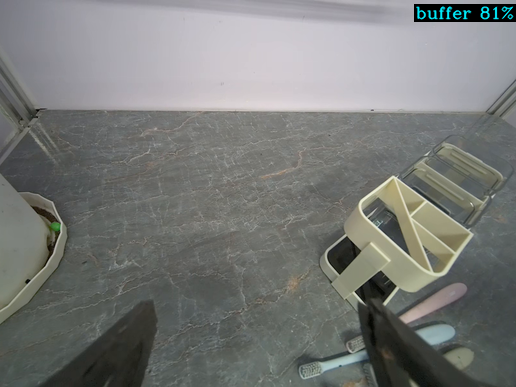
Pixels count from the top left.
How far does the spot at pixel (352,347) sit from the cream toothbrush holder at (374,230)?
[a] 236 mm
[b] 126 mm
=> b
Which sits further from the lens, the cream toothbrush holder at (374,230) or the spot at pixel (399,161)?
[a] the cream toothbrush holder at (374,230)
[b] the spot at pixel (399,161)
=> b
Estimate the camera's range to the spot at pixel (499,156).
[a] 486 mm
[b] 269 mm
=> a
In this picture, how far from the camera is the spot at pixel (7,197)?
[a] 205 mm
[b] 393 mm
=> a
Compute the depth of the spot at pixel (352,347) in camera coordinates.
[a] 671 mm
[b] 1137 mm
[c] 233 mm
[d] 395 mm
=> c
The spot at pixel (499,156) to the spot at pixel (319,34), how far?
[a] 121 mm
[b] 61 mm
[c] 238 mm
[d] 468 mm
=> d
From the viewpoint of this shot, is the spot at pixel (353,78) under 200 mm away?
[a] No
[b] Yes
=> a
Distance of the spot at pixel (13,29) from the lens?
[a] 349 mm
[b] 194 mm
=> a
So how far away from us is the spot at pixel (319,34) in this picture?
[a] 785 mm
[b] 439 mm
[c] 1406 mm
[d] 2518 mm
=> b
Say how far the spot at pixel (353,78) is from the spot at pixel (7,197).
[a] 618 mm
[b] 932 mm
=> a
